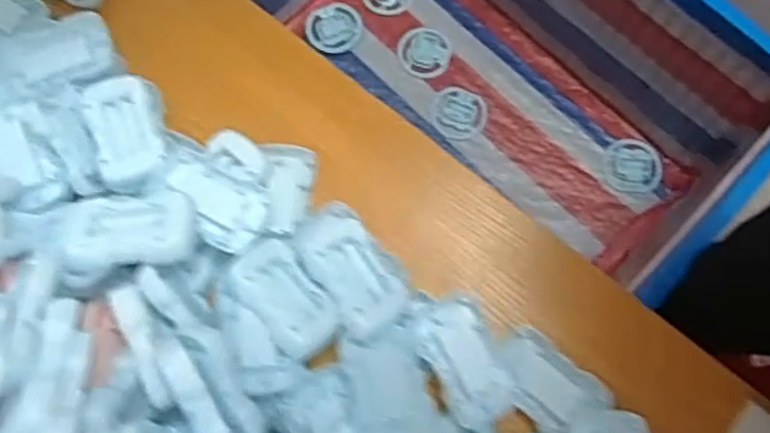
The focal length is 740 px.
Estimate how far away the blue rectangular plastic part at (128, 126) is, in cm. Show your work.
Opposite edges: (125, 74), (125, 191)
Real span ≈ 9.3 cm
Apparent span = 191 − 74 = 117 px
Distance from the camera = focal length × real span ÷ apparent span = 740 × 9.3 ÷ 117 = 58.8 cm
